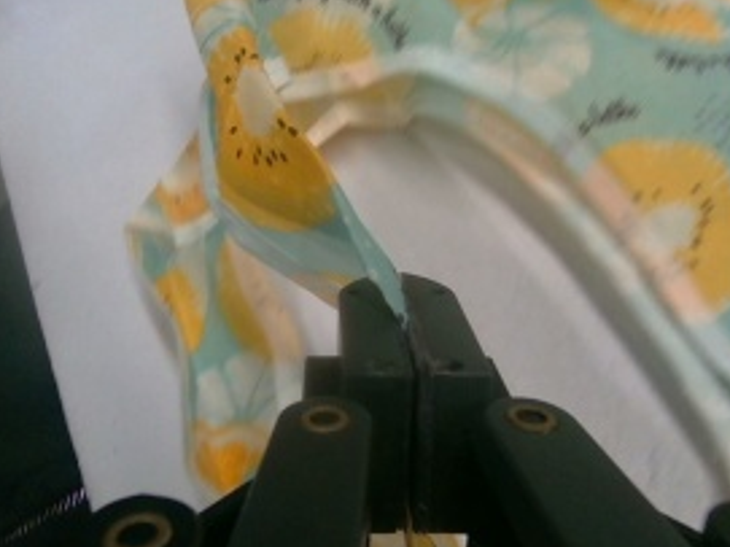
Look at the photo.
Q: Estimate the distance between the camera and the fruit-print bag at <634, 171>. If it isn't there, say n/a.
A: Roughly 14.7 cm from the viewpoint.
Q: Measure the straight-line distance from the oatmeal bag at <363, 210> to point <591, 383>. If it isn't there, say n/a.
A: n/a
